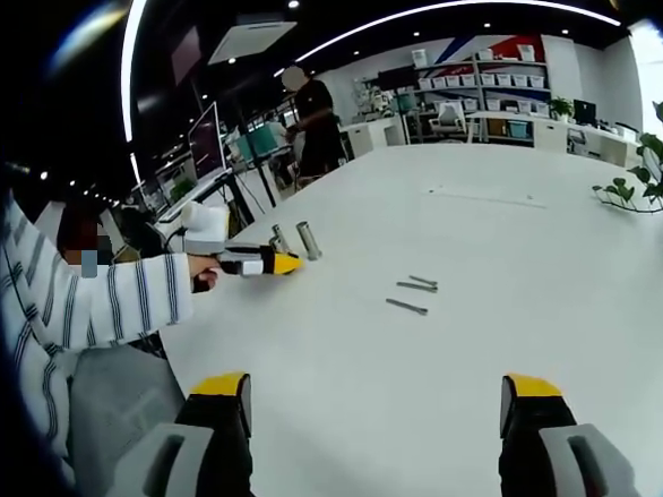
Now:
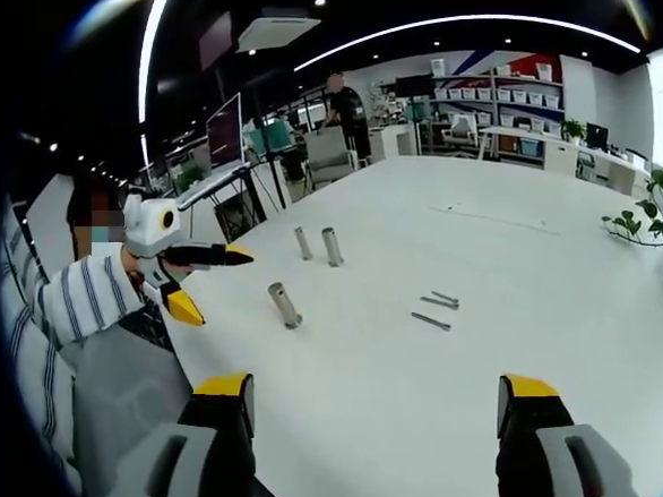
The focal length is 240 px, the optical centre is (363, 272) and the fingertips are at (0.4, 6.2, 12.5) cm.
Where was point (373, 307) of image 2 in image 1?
[349, 297]
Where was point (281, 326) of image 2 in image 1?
[263, 323]
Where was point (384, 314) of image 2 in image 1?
[361, 303]
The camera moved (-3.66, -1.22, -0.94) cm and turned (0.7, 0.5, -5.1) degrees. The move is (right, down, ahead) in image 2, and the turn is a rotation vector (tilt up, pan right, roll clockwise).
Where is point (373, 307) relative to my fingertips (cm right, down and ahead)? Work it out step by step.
In image 1: (349, 297)
Lens distortion: small
Corrected for the turn = (349, 297) rotated by (-0.7, -0.5, 5.1) degrees = (345, 299)
Parallax in x = 345 − 373 = -28 px
Pixels from centre = 345 − 363 = -18 px
Depth = (focal length × move right − pixels from centre × move ahead) ÷ parallax = (240 × (-3.66) − (-18) × (-0.94)) ÷ (-28) = (-878.4 − 16.92) ÷ (-28) = -895.32 ÷ (-28) = 32.0 cm
Right of the camera = (x − centre x) × depth ÷ focal length = (373 − 363) × 32.0 ÷ 240 = 1.3 cm
Down from the camera = (y − centre y) × depth ÷ focal length = (307 − 272) × 32.0 ÷ 240 = 4.7 cm
From the fingertips = (right, down, depth) − fingertips = (1.3, 4.7, 32.0) − (0.4, 6.2, 12.5) = (0.9, -1.5, 19.5) cm
Would the fingertips close on that exact spot? no
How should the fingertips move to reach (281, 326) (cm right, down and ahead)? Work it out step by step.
In image 1: (263, 323)
Lens distortion: too large to triangulate
Estimated depth ≈ 31.4 cm
Right of the camera ≈ -11.5 cm
Down from the camera ≈ 7.5 cm
From the fingertips = (right, down, depth) − fingertips = (-11.5, 7.5, 31.4) − (0.4, 6.2, 12.5) = (-11.9, 1.3, 18.9) cm
Would the fingertips close on that exact spot? no
